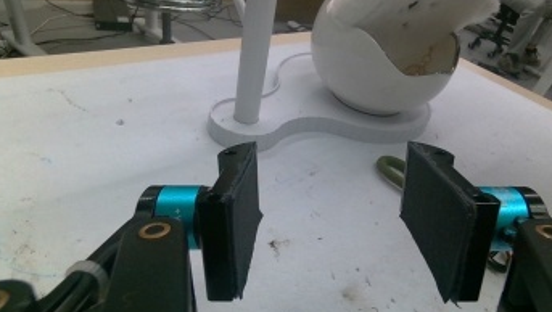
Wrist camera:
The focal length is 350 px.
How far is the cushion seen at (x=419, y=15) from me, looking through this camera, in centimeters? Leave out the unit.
27.1

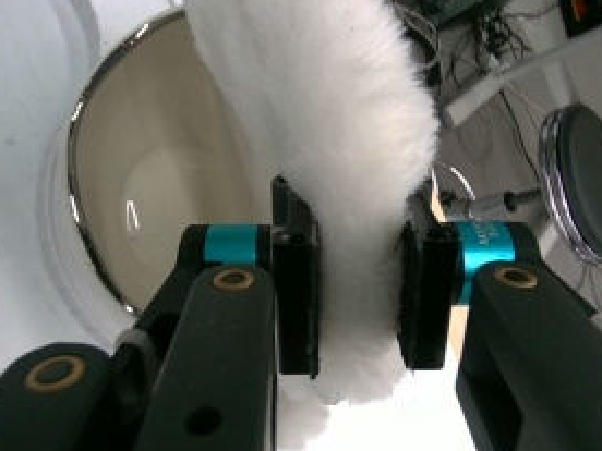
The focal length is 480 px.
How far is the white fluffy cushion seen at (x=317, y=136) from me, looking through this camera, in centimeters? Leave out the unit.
9.7

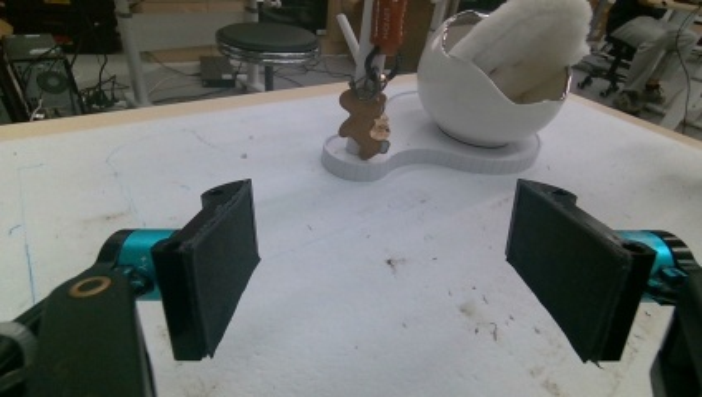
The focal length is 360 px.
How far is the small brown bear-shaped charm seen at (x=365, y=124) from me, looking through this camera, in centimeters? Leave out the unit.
28.2

